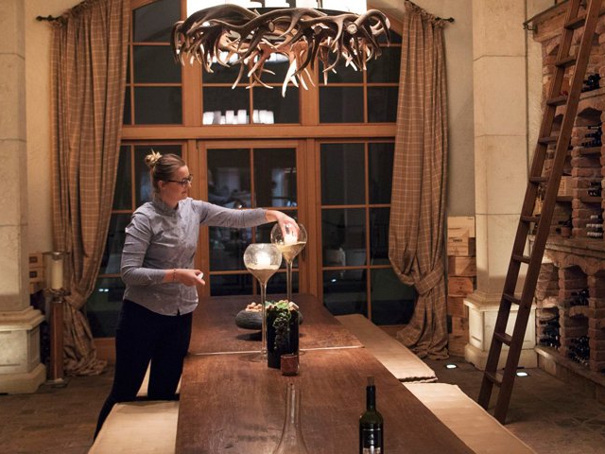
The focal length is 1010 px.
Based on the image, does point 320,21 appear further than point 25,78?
No

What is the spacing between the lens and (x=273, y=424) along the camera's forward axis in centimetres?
285

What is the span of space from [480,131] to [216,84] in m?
2.19

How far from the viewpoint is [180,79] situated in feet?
27.4

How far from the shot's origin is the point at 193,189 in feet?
27.6

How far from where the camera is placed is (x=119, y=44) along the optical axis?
320 inches

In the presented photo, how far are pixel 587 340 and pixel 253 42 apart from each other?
12.9 feet

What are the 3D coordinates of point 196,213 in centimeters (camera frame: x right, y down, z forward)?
(-50, -7, 487)

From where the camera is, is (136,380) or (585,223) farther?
(585,223)

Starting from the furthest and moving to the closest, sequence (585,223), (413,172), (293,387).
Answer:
(413,172) → (585,223) → (293,387)

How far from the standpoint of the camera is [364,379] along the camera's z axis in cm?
344

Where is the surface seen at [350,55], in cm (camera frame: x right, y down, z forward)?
(22, -78, 458)

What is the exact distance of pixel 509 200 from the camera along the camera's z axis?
7798mm

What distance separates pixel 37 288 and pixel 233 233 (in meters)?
1.60

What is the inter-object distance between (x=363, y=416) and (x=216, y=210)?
286 cm

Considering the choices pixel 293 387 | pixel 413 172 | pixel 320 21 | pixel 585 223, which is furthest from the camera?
pixel 413 172

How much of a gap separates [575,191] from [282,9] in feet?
11.5

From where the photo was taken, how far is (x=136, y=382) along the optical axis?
4.63 metres

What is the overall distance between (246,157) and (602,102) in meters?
3.15

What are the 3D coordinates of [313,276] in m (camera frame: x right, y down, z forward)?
(0.09, 0.42, 8.57)

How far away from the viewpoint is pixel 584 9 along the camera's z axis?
7033mm

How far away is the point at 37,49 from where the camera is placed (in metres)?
8.14
